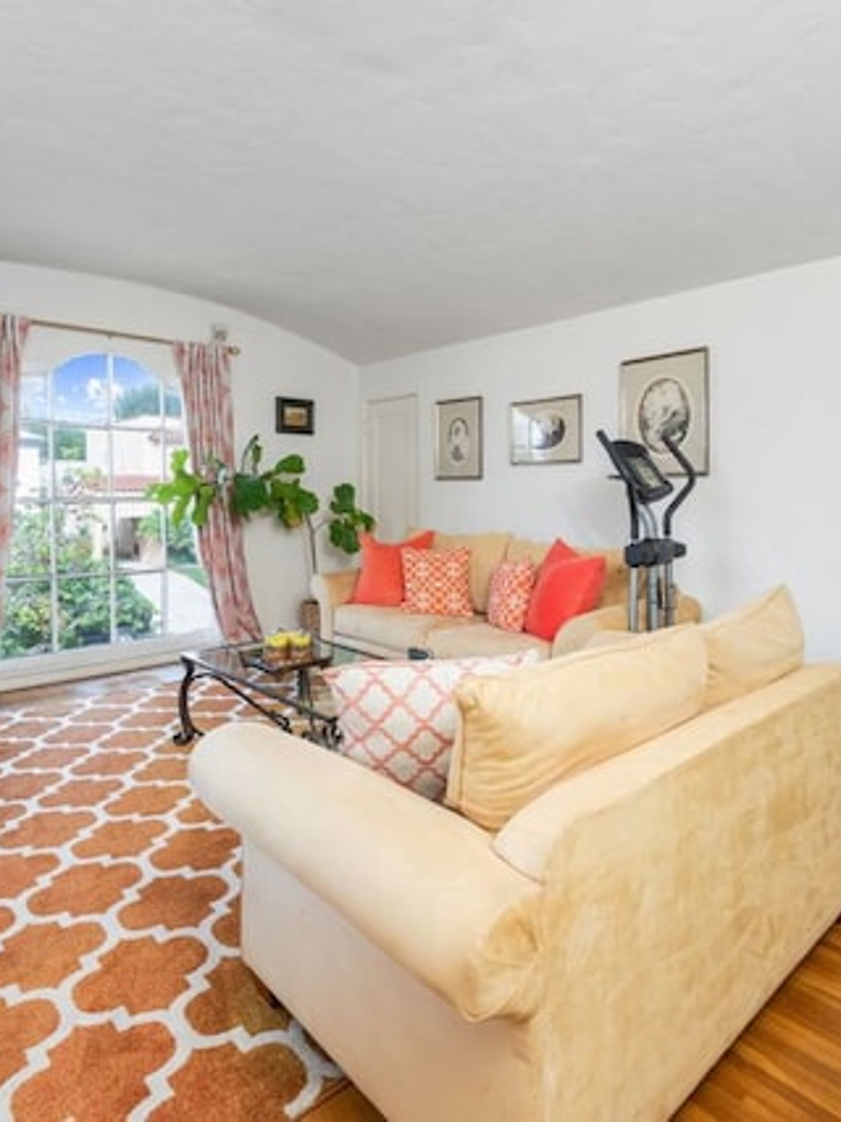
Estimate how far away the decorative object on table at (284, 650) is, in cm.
332.4
